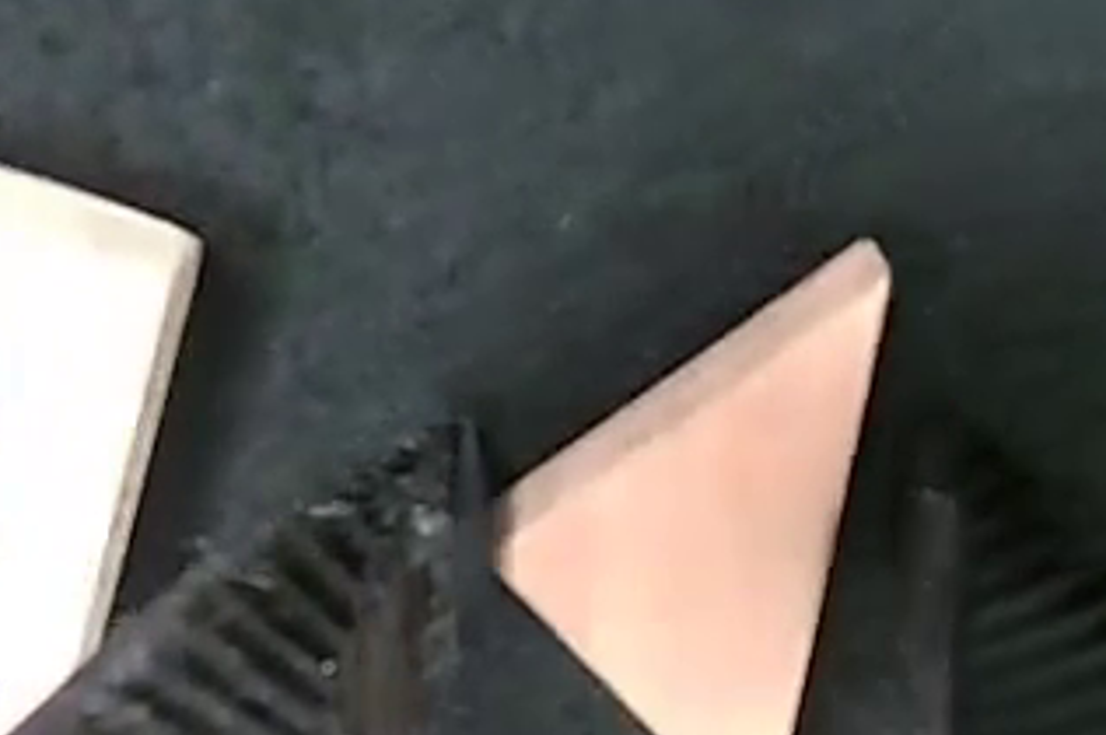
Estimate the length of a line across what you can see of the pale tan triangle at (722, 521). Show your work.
Actual span: about 2.4 cm
Edges: (523, 476), (834, 546)
Span in the image = sqrt((834 - 523)^2 + (546 - 476)^2) = 319 px
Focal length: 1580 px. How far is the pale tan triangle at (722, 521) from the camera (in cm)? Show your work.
Depth = focal length * actual span / span in the image = 1580 * 2.4 / 319 = 11.9 cm
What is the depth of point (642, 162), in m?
0.110
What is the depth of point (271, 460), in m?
0.120
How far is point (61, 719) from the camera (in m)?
0.096
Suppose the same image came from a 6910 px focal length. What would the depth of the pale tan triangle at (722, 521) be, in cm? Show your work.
Depth = focal length * actual span / span in the image = 6910 * 2.4 / 319 = 52.0 cm
